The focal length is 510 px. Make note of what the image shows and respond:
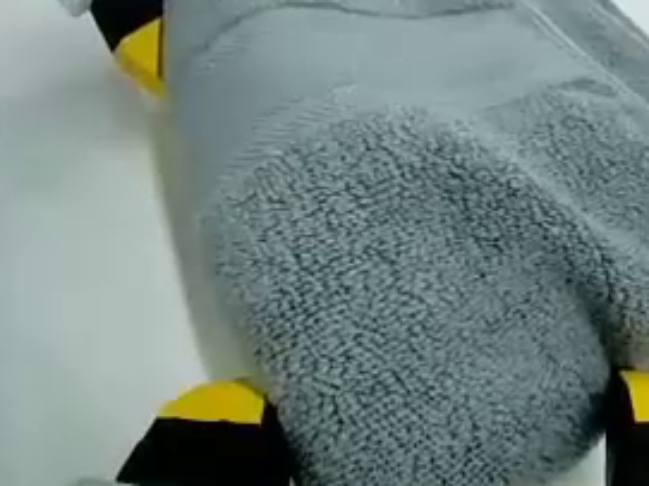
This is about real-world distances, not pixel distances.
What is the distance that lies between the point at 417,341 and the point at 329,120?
5.6cm

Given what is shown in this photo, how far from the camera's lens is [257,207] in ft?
0.382

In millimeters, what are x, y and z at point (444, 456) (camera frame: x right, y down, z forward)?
(21, 42, 90)

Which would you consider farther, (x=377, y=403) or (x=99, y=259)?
(x=99, y=259)

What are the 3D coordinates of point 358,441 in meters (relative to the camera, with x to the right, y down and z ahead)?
(0.005, 0.039, 0.093)

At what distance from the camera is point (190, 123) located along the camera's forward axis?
138 mm

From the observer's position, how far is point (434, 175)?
0.115 meters

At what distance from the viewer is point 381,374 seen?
0.098 meters

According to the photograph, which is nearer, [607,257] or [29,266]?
[607,257]

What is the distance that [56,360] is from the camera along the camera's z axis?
5.78 inches

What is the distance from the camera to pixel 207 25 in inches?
5.61

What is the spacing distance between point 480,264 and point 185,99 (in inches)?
3.71

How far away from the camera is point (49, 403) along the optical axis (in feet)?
0.458

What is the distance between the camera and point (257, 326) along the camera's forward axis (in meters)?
0.107

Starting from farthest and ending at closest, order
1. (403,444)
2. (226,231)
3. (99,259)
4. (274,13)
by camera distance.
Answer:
(99,259) → (274,13) → (226,231) → (403,444)

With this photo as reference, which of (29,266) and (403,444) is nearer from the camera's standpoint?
(403,444)

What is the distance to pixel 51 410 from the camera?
0.138 meters

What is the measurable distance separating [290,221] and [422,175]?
0.105 feet

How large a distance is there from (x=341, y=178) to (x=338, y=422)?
54 millimetres

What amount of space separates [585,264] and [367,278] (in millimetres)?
50

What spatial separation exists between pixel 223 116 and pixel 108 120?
0.093m

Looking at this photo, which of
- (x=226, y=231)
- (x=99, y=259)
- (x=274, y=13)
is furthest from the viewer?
(x=99, y=259)

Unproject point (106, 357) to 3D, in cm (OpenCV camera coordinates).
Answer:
(-6.9, 3.7, 14.6)
